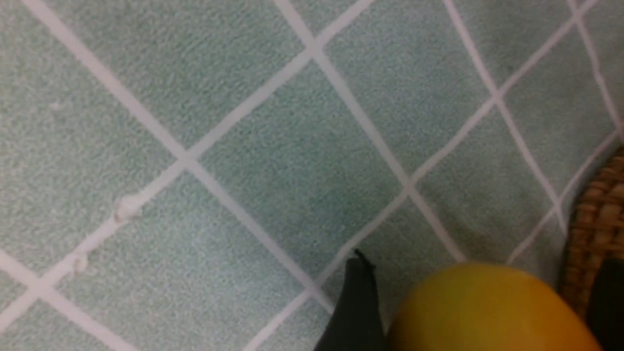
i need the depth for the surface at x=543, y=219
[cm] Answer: 16.9cm
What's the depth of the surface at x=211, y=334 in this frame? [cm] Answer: 11.5cm
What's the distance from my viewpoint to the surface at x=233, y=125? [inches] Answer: 4.3in
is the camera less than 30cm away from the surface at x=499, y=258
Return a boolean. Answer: true
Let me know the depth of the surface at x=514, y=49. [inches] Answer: 5.8in
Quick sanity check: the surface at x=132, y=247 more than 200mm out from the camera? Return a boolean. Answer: false
